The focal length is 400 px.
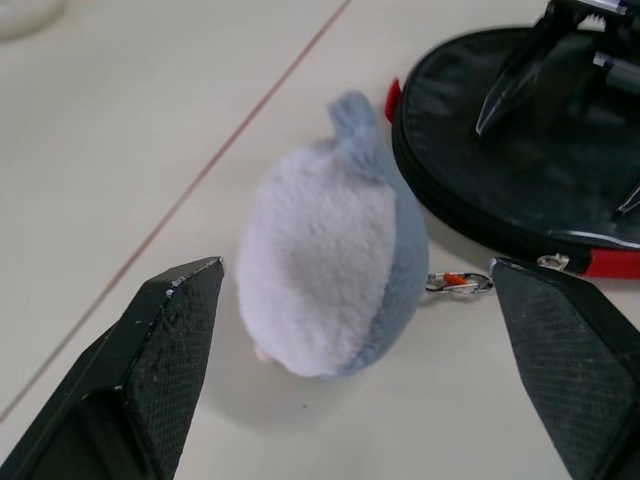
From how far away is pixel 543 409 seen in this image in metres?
0.077

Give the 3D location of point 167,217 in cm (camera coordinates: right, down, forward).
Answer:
(-7.5, -1.2, 19.5)

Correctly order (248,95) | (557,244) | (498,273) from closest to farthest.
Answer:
(498,273) → (557,244) → (248,95)

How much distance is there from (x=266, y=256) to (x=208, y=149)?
0.120 meters

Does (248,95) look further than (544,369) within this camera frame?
Yes

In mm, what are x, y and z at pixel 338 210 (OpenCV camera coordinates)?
(6, -9, 115)

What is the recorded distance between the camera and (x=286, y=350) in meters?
0.120

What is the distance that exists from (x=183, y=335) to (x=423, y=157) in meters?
0.148

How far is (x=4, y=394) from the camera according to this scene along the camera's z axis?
15.1cm

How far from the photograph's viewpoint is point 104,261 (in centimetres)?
18.3

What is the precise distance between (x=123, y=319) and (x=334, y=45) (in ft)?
0.813

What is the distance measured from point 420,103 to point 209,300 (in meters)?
0.167

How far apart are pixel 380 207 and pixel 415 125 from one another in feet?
0.345

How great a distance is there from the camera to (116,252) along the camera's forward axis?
0.186 meters

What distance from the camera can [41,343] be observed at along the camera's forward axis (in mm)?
163

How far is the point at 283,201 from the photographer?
0.121 m

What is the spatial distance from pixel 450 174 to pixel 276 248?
0.103 metres

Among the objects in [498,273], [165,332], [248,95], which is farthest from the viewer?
[248,95]

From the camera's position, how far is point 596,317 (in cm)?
6.6

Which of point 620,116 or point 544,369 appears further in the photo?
point 620,116

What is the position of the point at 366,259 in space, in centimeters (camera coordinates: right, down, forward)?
(1.3, 0.5, 11.2)

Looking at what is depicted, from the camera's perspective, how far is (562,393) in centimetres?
7.2

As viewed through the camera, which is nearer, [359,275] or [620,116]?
[359,275]
